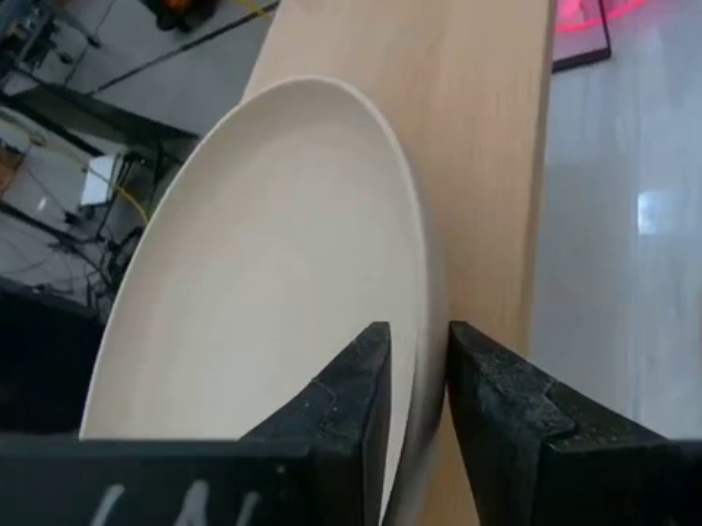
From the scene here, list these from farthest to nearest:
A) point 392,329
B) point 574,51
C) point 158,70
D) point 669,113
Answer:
point 158,70 → point 574,51 → point 669,113 → point 392,329

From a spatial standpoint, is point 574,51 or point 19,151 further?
point 19,151

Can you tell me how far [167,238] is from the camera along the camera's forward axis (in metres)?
0.226

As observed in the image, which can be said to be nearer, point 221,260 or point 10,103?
point 221,260

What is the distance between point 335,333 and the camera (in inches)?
6.43

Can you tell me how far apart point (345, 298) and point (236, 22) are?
3.149 m

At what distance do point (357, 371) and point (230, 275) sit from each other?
0.144 meters

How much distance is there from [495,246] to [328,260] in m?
0.059

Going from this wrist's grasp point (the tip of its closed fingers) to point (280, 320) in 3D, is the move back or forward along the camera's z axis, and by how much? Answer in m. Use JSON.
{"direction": "forward", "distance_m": 0.081}

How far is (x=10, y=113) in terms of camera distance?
9.171ft

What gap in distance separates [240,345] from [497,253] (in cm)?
11.0

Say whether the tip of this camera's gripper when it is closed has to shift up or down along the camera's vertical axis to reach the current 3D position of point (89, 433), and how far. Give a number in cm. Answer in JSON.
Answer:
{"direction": "down", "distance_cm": 5.1}

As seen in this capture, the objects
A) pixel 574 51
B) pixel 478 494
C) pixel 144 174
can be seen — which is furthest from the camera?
pixel 144 174

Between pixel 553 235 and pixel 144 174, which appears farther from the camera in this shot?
pixel 144 174

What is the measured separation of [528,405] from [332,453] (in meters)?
0.035

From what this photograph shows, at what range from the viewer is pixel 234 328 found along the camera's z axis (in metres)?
0.204

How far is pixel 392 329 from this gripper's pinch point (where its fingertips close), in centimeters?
2.7

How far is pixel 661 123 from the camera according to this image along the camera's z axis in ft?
0.979

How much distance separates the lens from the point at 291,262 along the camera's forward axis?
190 millimetres

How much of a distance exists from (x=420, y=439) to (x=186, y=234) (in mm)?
167

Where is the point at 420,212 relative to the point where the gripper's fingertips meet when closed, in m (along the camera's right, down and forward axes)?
(-0.001, -0.032, -0.002)

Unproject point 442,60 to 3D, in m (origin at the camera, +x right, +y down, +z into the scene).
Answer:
(0.043, -0.095, 0.219)

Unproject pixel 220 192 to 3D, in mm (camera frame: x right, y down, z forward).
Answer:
(-59, -32, 217)

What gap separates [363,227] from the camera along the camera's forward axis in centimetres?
15.7

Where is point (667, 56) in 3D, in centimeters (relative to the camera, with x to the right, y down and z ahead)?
(22.1, -14.5, 31.7)

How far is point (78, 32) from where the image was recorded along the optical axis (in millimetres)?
3775

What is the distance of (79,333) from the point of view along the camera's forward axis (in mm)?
2265
